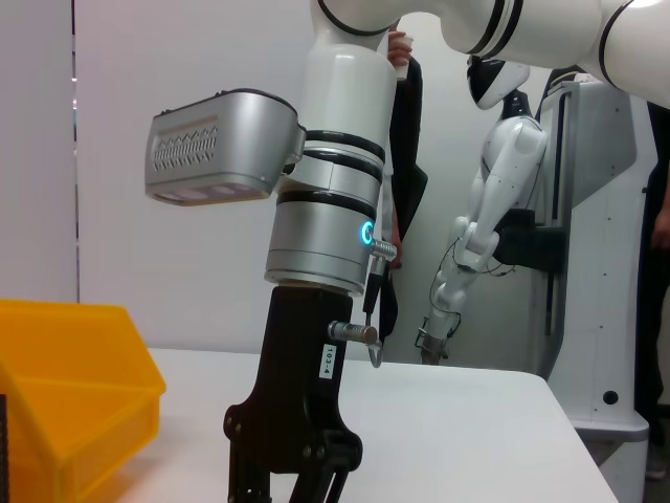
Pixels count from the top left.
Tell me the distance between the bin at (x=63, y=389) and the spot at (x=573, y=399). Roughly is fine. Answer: roughly 157 centimeters
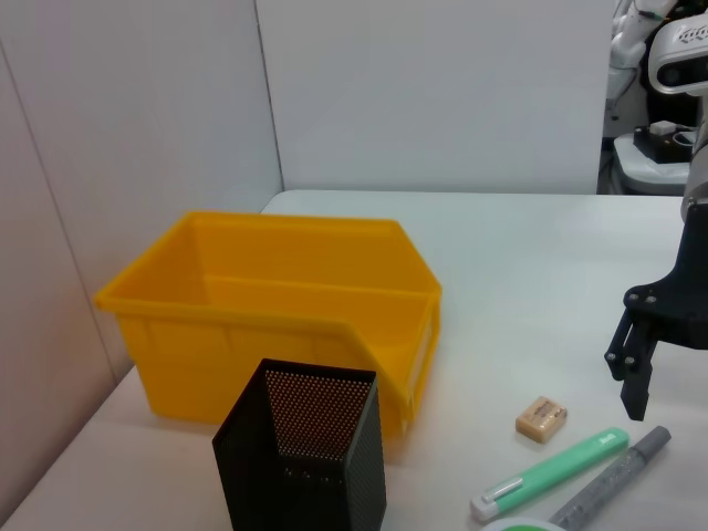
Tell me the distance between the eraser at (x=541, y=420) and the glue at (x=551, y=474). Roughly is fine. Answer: roughly 5 centimeters
